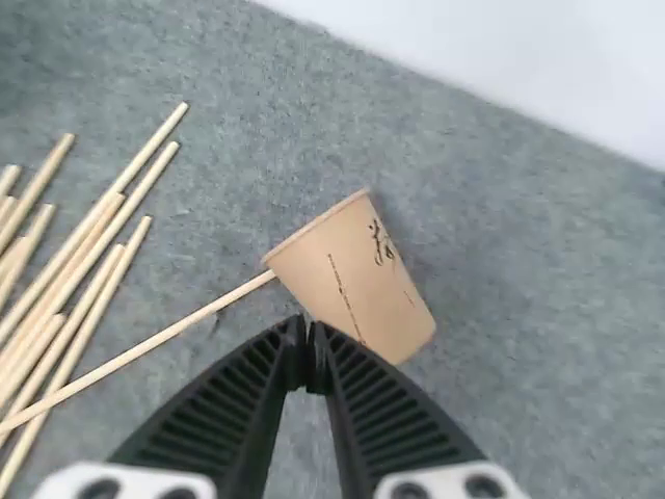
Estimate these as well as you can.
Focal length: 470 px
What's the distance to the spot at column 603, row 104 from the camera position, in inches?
Around 13.8 inches
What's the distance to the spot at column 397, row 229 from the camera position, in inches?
Around 12.5 inches
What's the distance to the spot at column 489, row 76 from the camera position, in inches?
Around 14.0 inches
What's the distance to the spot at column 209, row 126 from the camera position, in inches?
Around 12.1 inches
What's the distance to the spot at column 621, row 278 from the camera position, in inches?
Around 13.5 inches
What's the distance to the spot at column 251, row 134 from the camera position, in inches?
Around 12.3 inches
